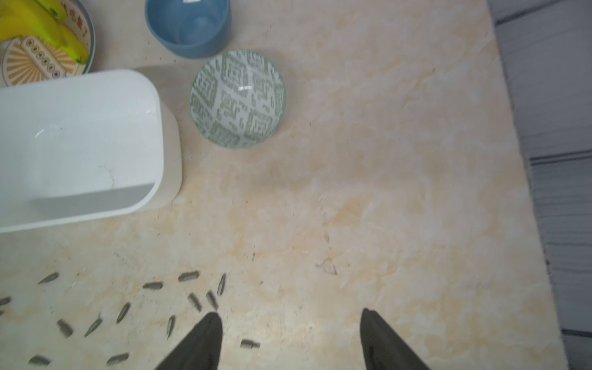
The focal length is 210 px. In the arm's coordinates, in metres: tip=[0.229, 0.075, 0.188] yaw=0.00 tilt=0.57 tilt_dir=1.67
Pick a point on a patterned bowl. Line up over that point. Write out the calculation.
Patterned bowl: pixel (237, 96)
Where the gripper would land: (305, 249)
Gap right in the image ~ -0.098 m
Gap up in the image ~ 0.199 m
Image right, in the arm's axes = (cos(yaw), sin(yaw)) = (cos(0.00), sin(0.00)) = (1.000, 0.000)
Image up, in the arm's axes = (-sin(yaw), cos(yaw)) = (0.000, 1.000)
Move = gap right * image right + gap up * image up = -0.098 * (1.000, 0.000) + 0.199 * (0.000, 1.000) = (-0.098, 0.199) m
Target = tip + move = (0.229, 0.075) + (-0.098, 0.199) = (0.131, 0.274) m
Length of the move = sqrt((-0.098)**2 + 0.199**2) = 0.222 m
Already lined up (within 0.02 m)? 0.222 >= 0.02, so no
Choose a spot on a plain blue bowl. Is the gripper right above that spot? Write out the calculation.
Plain blue bowl: pixel (190, 25)
Where the gripper would land: (305, 249)
Gap right in the image ~ -0.180 m
Gap up in the image ~ 0.316 m
Image right, in the arm's axes = (cos(yaw), sin(yaw)) = (cos(0.00), sin(0.00)) = (1.000, 0.000)
Image up, in the arm's axes = (-sin(yaw), cos(yaw)) = (0.000, 1.000)
Move = gap right * image right + gap up * image up = -0.180 * (1.000, 0.000) + 0.316 * (0.000, 1.000) = (-0.180, 0.316) m
Target = tip + move = (0.229, 0.075) + (-0.180, 0.316) = (0.049, 0.391) m
Length of the move = sqrt((-0.180)**2 + 0.316**2) = 0.364 m
Lined up (within 0.02 m)? 0.364 >= 0.02, so no
